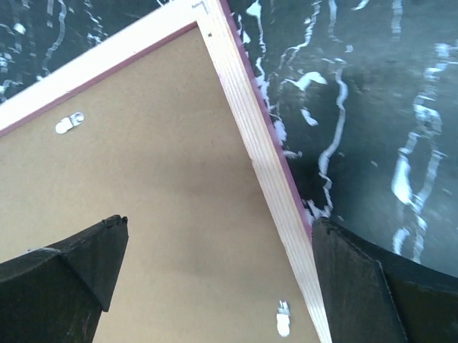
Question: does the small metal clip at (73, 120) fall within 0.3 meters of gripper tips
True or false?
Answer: True

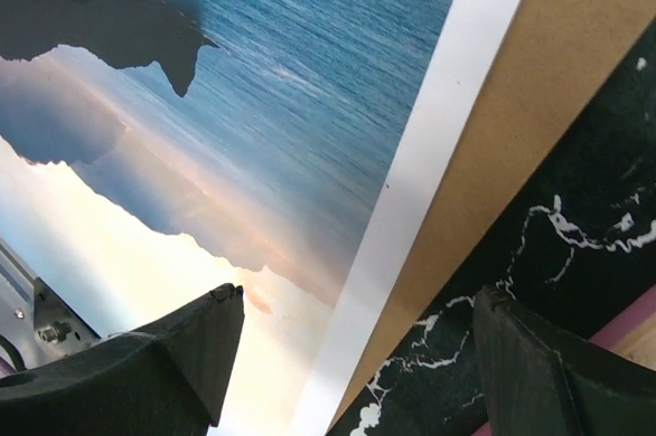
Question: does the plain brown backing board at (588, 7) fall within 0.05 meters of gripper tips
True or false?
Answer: False

